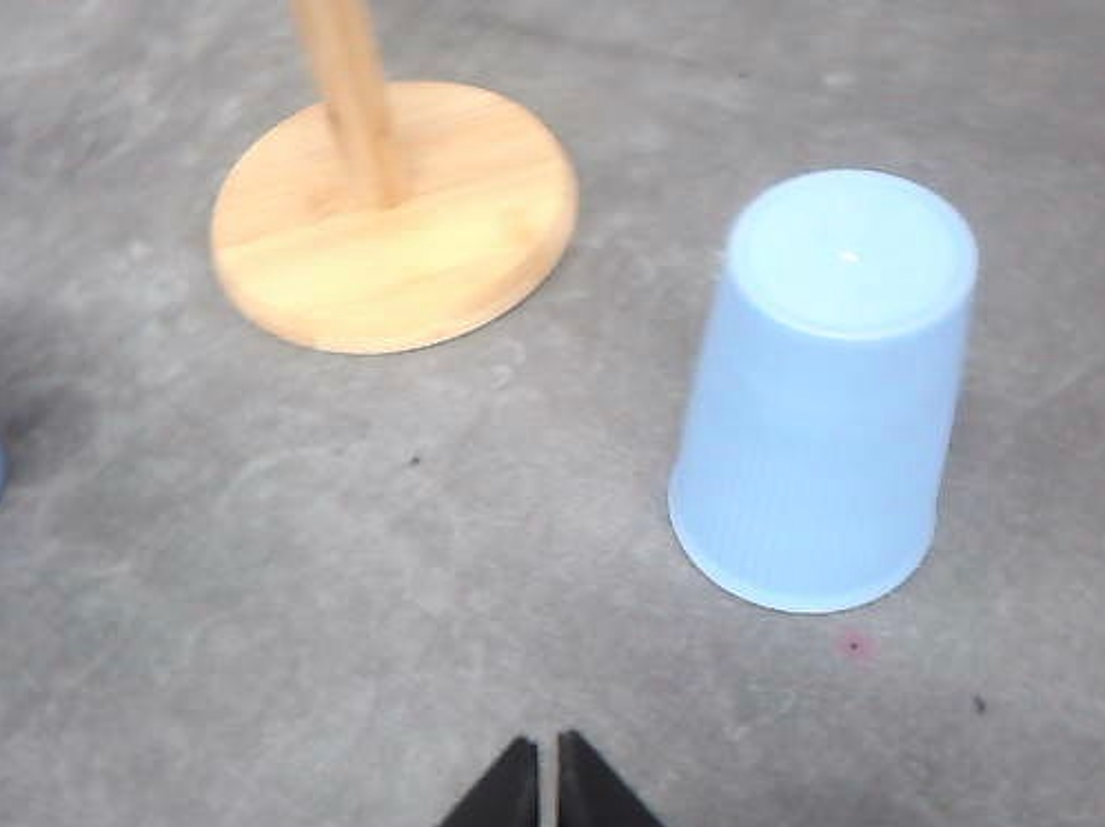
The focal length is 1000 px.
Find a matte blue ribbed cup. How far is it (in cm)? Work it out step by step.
Pixel: (804, 488)
Edge pixels: (781, 609), (869, 172)
Apparent size = sqrt((869 - 781)^2 + (609 - 172)^2) = 446 px
Physical size ≈ 12.5 cm
Depth = focal length * physical size / apparent size = 1000 * 12.5 / 446 = 28.0 cm
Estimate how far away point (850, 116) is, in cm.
42.5
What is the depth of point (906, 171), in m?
0.404
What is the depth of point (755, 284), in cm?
23.7
